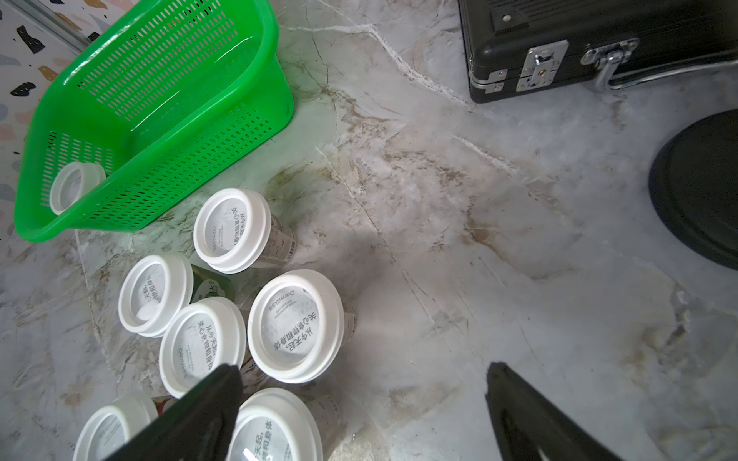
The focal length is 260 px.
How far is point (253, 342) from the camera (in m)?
0.181
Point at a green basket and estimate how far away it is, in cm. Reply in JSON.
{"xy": [173, 97], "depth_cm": 42.8}
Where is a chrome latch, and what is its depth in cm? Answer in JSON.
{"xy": [544, 58], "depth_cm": 20.6}
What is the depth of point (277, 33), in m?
0.251
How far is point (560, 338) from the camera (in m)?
0.191
